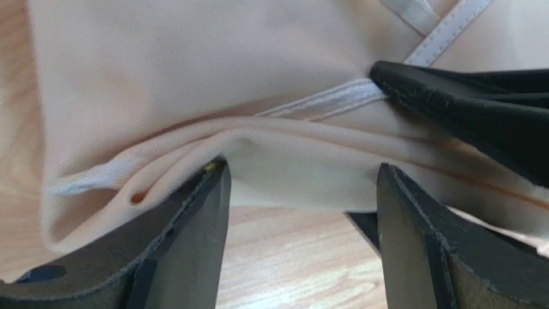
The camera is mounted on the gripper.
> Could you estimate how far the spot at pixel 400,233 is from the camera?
11.3 centimeters
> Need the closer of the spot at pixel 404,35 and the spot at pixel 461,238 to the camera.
The spot at pixel 461,238
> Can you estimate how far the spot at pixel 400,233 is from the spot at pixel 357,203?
5.6 centimeters
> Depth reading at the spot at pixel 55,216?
15.0 centimeters
